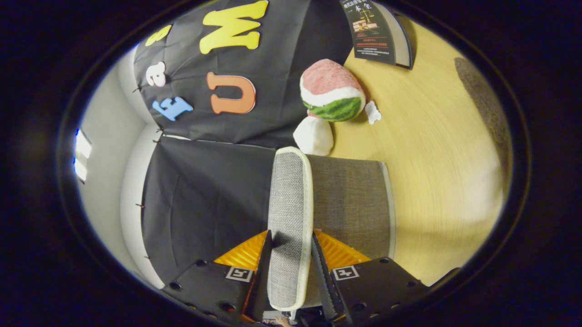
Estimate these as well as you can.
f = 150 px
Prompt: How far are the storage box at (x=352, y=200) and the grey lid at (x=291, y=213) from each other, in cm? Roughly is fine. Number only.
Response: 8

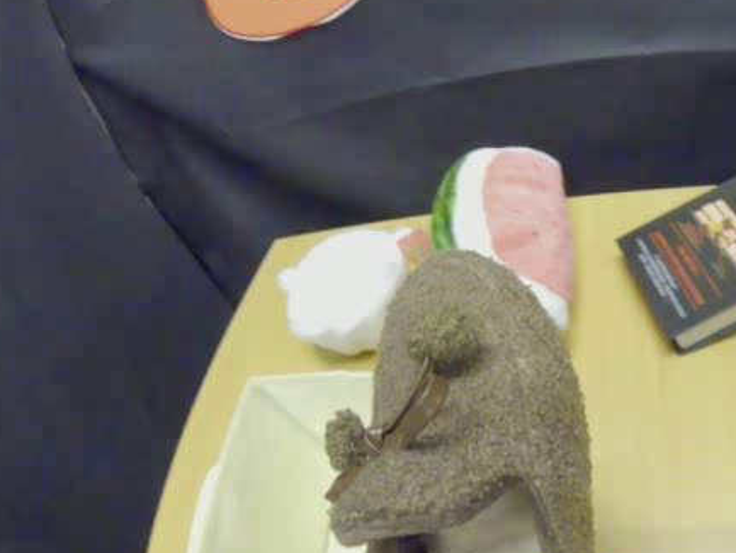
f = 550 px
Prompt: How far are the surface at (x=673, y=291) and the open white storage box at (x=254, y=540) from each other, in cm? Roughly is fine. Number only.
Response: 48

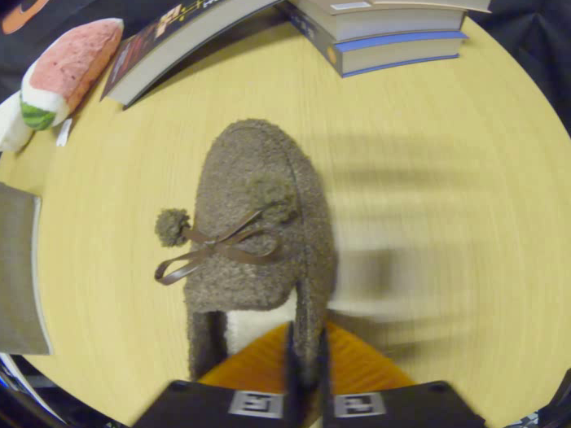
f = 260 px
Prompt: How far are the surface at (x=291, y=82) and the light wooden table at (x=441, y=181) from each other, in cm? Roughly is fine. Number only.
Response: 18

